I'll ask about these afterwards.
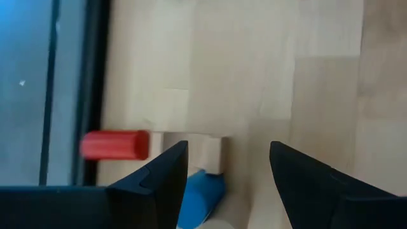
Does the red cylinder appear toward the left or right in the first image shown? left
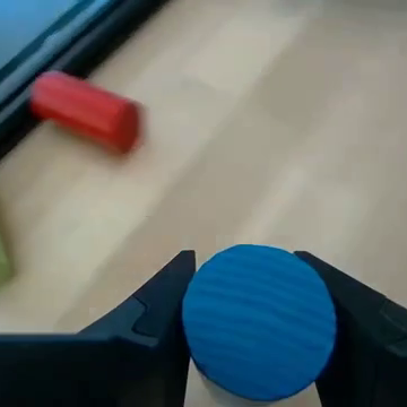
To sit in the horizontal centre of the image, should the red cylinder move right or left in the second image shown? right
